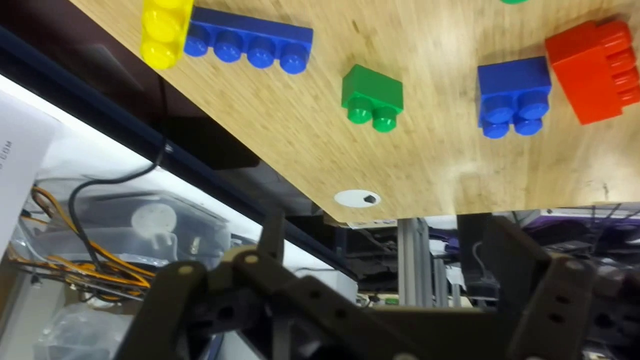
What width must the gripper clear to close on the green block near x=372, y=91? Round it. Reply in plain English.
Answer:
Just about 7 centimetres.
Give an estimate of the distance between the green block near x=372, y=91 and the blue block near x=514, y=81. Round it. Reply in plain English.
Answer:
About 14 centimetres apart.
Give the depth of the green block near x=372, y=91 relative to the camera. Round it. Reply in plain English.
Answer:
Depth: 40 centimetres.
